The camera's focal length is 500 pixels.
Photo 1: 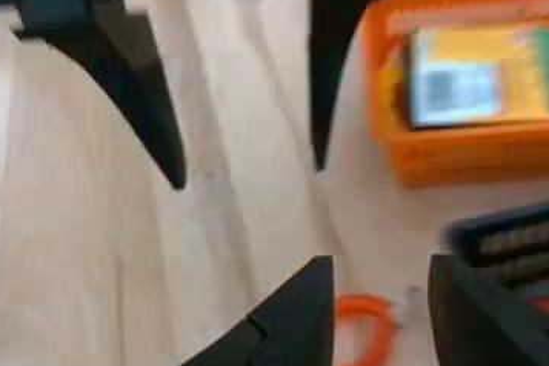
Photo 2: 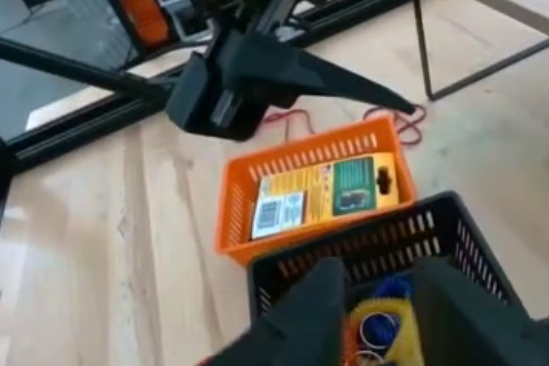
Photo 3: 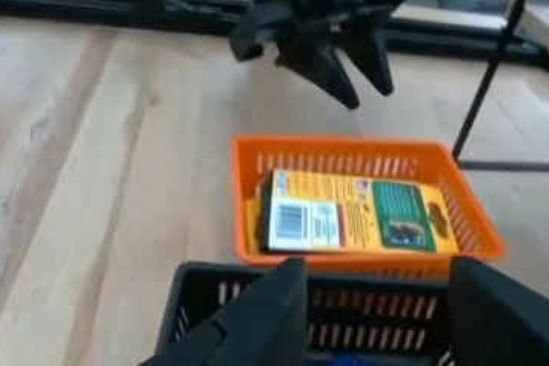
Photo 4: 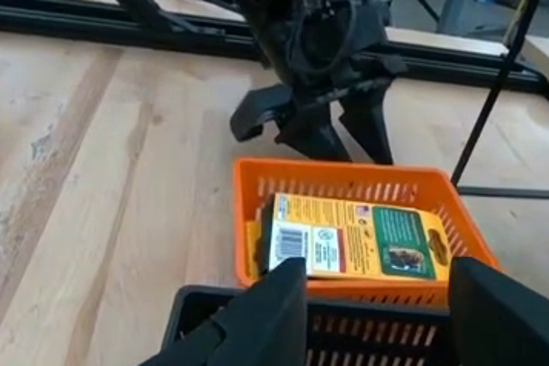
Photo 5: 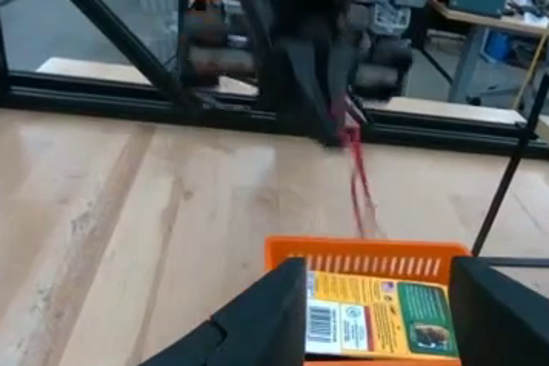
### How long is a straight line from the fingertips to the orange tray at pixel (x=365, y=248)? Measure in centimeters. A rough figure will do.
25

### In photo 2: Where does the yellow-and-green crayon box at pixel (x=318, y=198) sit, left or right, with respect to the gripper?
left

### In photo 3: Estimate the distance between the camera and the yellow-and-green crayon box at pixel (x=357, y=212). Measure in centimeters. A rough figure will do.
31

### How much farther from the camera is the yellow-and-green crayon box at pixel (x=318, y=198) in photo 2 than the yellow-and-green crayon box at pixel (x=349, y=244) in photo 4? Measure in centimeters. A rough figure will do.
9

